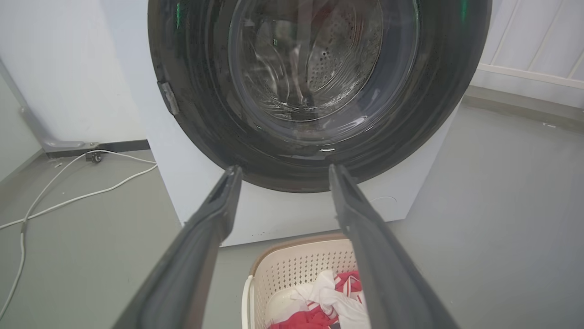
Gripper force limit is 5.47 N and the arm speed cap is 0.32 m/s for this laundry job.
Operator: The surface at (x=409, y=98) and the basket at pixel (x=296, y=264): distance?
Robot: 16.6 inches
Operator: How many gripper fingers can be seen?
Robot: Two gripper fingers can be seen.
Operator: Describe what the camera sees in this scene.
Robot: A white front-loading washing machine with a dark round door stands on a grey floor, with the gripper's two fingers reaching toward it. Below it is a light-coloured basket with holes in its side, holding red and white fabric. A pale cable lies across the floor on the left.
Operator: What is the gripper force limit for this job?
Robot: 5.47 N
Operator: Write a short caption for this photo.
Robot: Gripper facing a washing machine and laundry basket
